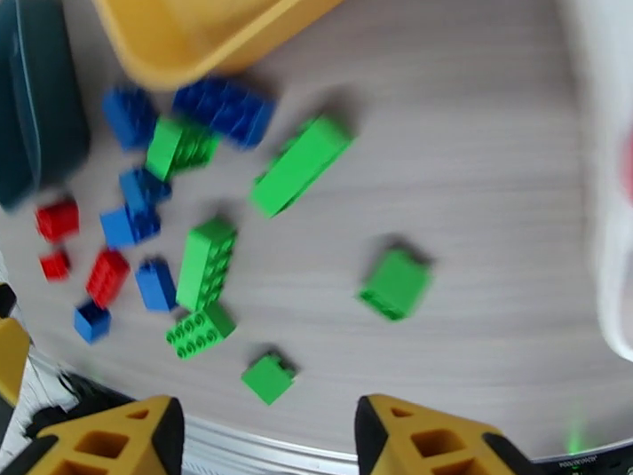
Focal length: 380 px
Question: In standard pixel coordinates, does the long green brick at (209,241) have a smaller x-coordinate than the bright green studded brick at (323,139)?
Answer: yes

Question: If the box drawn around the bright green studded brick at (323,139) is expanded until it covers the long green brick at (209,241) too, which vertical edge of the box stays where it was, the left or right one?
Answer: right

